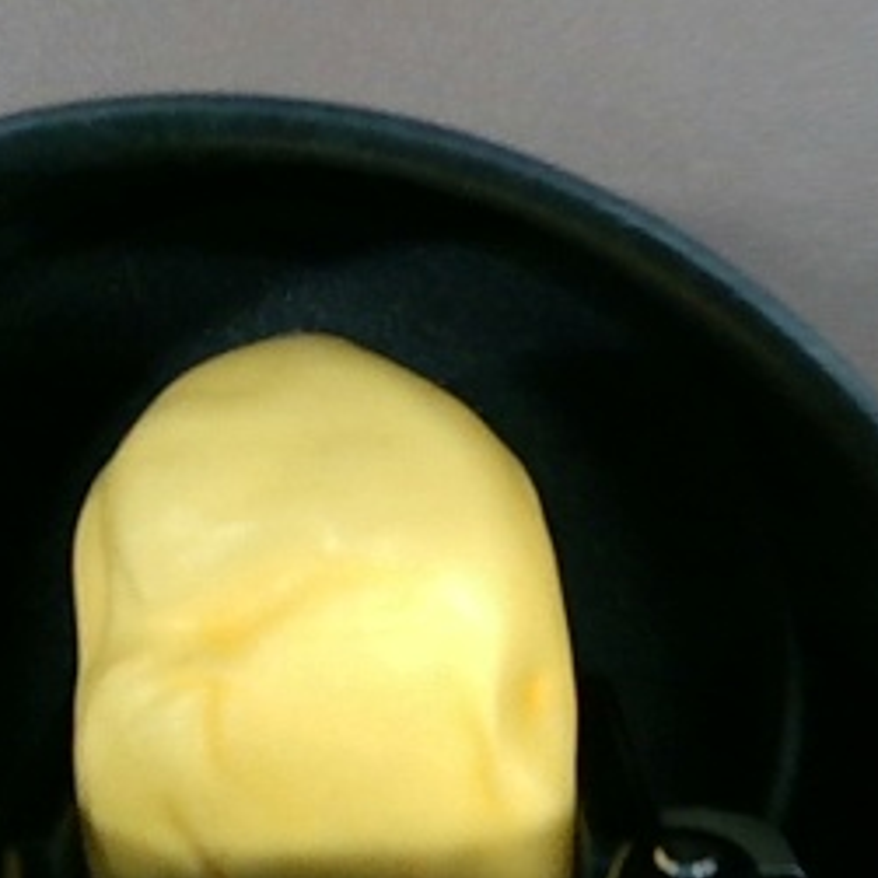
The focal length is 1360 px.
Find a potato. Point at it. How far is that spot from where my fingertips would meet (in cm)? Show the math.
Where the fingertips would meet: at (346, 739), depth ≈ 16.4 cm
Potato: at (320, 694), depth ≈ 11.8 cm
Forward = object depth - fingertip depth = 11.8 - 16.4 = -4.6 cm
Right of the fingertips ≈ 0.1 cm
Down from the fingertips ≈ -2.1 cm
Straight-line distance = √(forward² + right² + down²) = √((-4.6)² + 0.1² + (-2.1)²) = 5.1 cm
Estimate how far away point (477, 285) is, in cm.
20.9
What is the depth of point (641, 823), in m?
0.122
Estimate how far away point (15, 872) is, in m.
0.116
